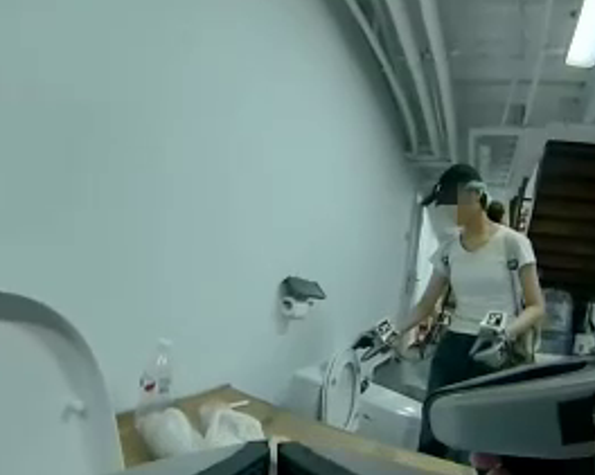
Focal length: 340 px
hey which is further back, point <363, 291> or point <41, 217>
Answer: Comparing point <41, 217> and point <363, 291>, the more distant object is point <363, 291>.
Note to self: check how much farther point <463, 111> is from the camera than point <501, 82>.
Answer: Depth-wise, point <463, 111> exceeds point <501, 82> by 57 cm.
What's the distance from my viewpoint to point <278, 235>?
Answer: In this image, the depth of point <278, 235> is roughly 134 cm.
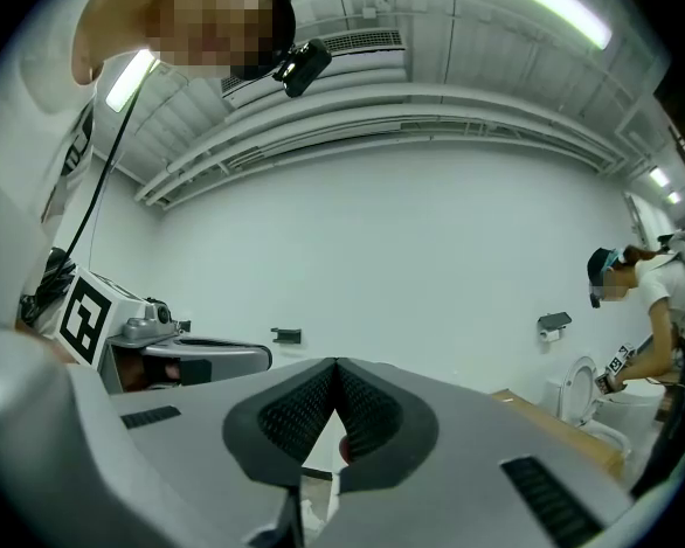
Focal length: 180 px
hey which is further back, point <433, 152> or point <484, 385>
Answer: Comparing point <484, 385> and point <433, 152>, the more distant object is point <433, 152>.
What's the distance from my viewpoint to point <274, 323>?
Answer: In this image, the depth of point <274, 323> is roughly 111 cm.
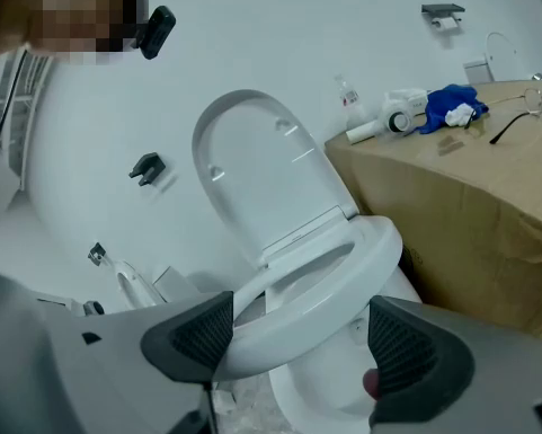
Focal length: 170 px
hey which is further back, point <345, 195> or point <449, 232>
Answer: Comparing point <449, 232> and point <345, 195>, the more distant object is point <345, 195>.
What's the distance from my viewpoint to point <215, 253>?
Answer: In this image, the depth of point <215, 253> is roughly 103 cm.
